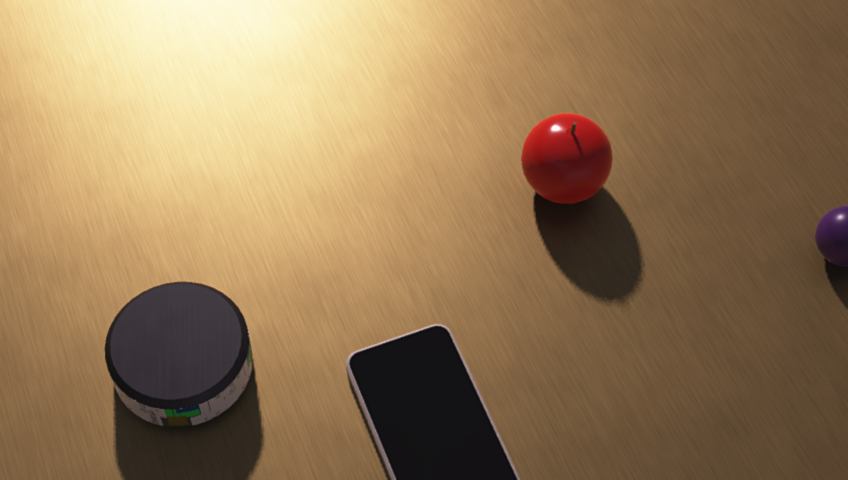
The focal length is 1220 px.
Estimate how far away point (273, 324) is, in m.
0.769
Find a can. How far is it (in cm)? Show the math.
Pixel: (179, 354)
Edges: (158, 285), (200, 423)
Span in the image = sqrt((200 - 158)^2 + (423 - 285)^2) = 144 px
True span: about 8.8 cm
Depth = focal length * true span / span in the image = 1220 * 8.8 / 144 = 74.6 cm
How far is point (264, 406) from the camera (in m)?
0.739
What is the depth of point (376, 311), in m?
0.777
